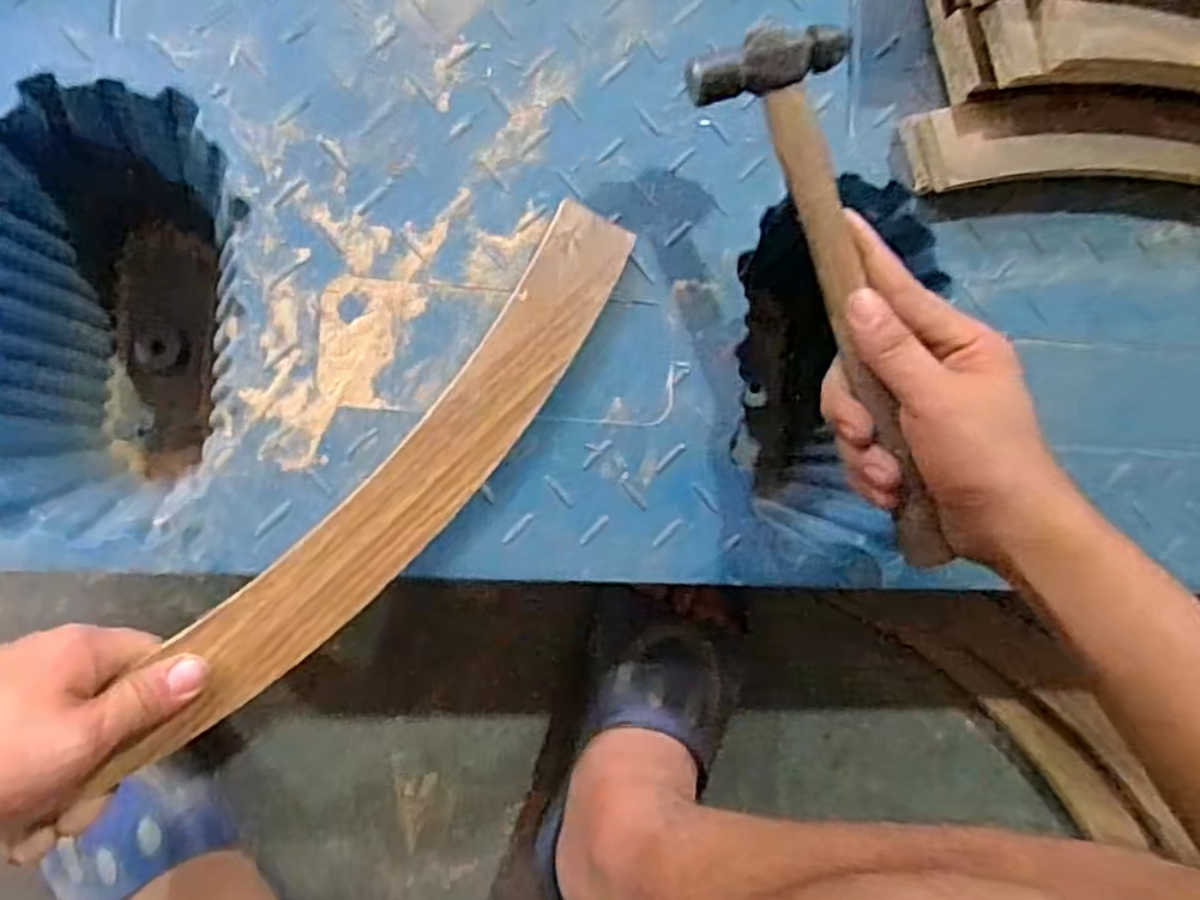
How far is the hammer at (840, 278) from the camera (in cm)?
40.9
